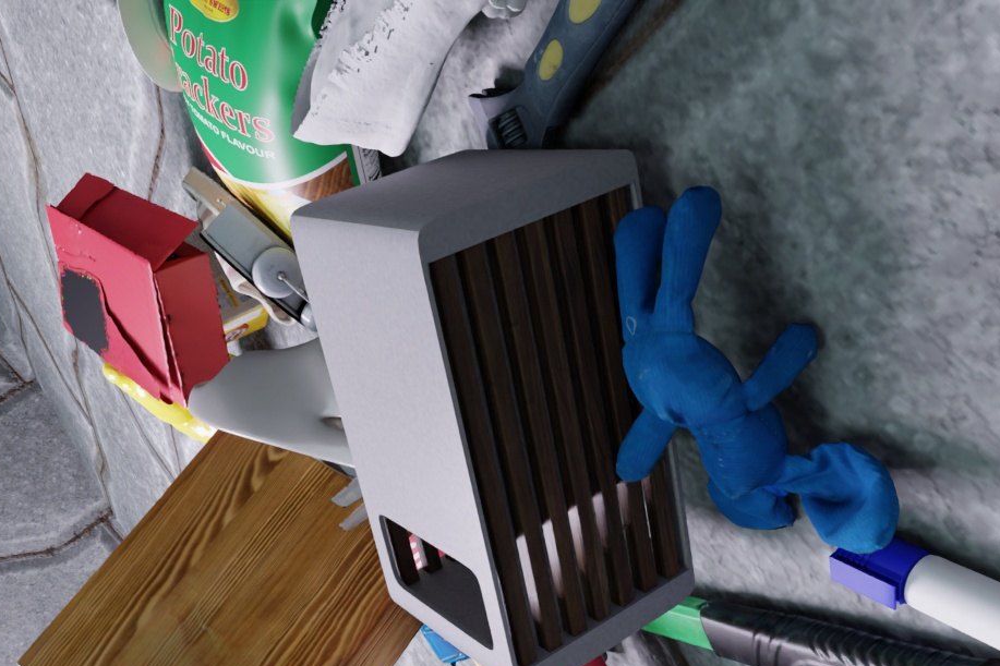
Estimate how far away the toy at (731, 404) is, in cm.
41.4
